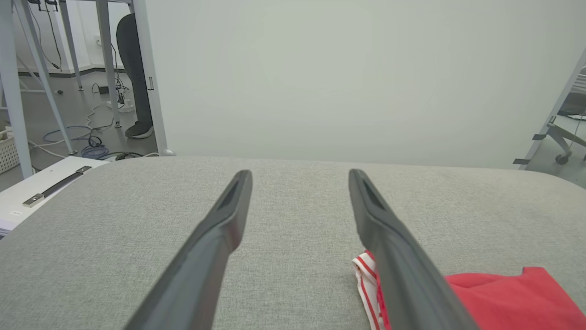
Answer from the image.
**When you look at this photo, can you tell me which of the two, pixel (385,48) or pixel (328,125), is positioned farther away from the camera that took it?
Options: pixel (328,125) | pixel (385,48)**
pixel (328,125)

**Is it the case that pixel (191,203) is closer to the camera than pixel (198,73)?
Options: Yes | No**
Yes

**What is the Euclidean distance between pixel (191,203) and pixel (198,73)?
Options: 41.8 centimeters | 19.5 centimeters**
41.8 centimeters

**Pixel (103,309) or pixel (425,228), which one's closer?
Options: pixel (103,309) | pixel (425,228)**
pixel (103,309)

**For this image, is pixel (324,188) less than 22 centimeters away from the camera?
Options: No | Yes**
No

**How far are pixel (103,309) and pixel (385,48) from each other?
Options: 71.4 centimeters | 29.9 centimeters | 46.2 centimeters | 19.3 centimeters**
71.4 centimeters

